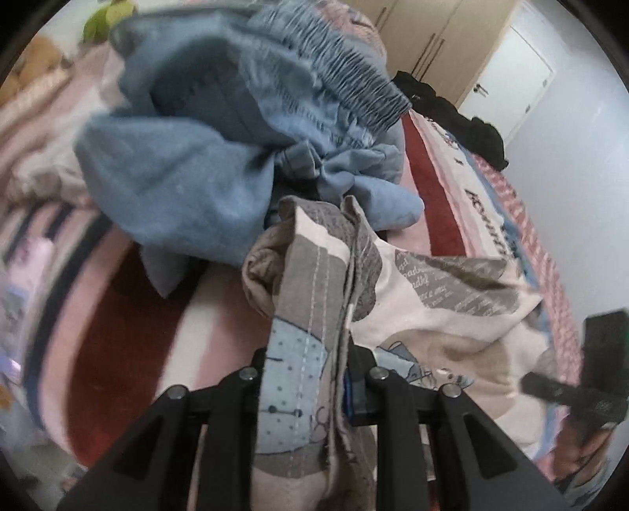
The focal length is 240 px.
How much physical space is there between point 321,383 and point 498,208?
2.247 ft

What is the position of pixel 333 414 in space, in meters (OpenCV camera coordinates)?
(0.008, 0.056, 0.078)

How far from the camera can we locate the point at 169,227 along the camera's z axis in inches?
4.41

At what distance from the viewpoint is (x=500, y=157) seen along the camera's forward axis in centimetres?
76.1

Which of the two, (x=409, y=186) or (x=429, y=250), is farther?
(x=409, y=186)

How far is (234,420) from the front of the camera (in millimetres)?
57

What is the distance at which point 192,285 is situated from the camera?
16.4 centimetres

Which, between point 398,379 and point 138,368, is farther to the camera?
point 138,368

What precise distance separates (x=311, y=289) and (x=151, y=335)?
12.4 cm

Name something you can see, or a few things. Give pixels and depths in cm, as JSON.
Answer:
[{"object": "patterned pants", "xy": [416, 314], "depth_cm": 15.0}]

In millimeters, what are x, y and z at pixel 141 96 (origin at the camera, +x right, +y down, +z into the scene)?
(-92, -91, 80)

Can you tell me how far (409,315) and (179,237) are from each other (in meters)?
0.150

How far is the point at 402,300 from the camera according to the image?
15.4 cm

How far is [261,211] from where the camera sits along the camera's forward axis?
5.54 inches

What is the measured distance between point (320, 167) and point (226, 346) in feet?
0.495

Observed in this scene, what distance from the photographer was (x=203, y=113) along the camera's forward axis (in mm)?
109

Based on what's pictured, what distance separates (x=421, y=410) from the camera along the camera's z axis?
0.065 meters

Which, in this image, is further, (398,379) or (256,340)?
(256,340)
